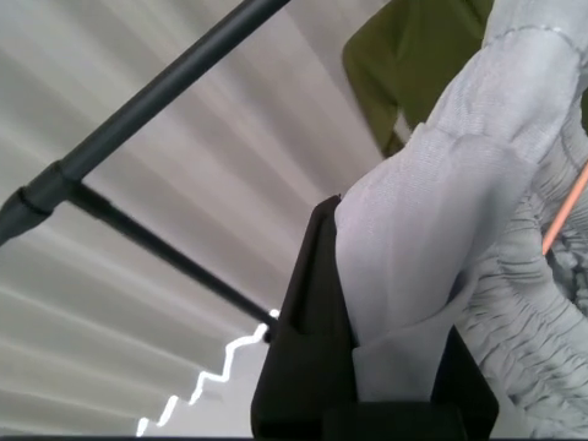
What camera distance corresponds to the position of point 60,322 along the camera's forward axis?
1.263 metres

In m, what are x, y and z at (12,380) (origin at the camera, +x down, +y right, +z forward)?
(0.511, -0.896, 1.308)

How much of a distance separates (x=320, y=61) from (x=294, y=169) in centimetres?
33.2

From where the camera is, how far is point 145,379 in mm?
1529

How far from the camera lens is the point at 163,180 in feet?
3.779

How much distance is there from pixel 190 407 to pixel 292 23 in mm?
1494

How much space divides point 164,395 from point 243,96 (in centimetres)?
123.5

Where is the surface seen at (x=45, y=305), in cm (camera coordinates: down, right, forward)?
(25.3, -73.4, 121.2)

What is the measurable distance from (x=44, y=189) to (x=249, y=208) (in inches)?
36.06

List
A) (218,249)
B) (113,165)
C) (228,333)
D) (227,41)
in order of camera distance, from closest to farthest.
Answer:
(227,41)
(113,165)
(218,249)
(228,333)

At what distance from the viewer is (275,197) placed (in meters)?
1.310

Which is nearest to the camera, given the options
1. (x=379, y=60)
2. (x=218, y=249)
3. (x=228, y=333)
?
(x=379, y=60)

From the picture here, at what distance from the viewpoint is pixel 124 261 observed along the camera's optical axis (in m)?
1.243

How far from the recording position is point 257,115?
1.110 metres

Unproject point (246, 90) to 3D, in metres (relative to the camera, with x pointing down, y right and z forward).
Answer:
(-0.344, -0.123, 1.059)

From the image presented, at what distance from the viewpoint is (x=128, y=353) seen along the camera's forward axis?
4.698ft

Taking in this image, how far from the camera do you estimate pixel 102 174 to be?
105.5cm

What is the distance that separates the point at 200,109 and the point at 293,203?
445mm

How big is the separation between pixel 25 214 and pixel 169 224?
843mm

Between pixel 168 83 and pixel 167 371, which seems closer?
pixel 168 83

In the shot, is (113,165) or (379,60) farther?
(113,165)

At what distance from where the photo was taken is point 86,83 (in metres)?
0.924

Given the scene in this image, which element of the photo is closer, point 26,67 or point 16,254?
point 26,67
